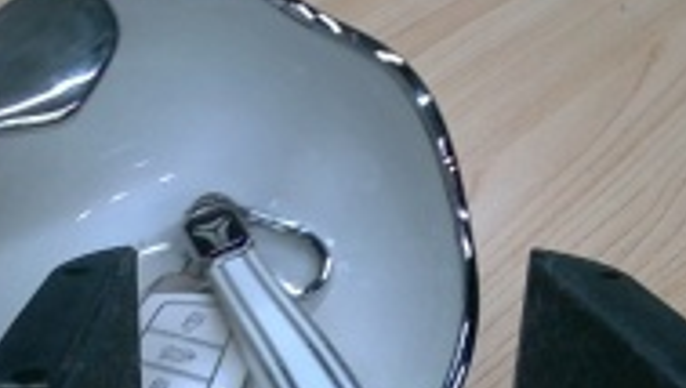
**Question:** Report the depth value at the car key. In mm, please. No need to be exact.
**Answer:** around 189 mm

